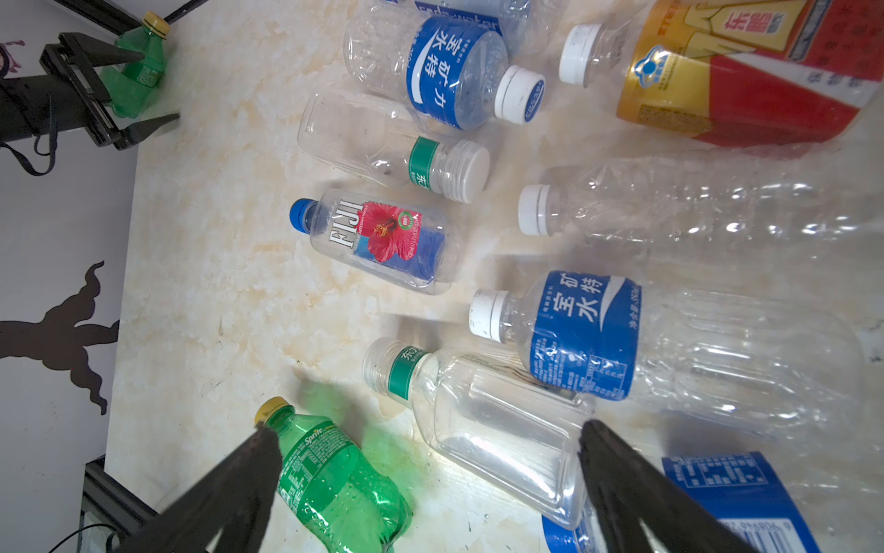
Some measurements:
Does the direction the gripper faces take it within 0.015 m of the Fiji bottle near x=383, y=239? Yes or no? no
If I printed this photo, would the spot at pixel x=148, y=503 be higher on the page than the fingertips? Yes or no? no
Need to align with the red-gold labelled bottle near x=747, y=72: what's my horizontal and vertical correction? 0.146 m right; 0.096 m up
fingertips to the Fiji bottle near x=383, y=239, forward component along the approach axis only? 0.152 m
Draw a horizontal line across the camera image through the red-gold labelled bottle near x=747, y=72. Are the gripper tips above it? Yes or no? no
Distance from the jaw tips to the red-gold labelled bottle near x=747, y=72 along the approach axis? 0.097 m
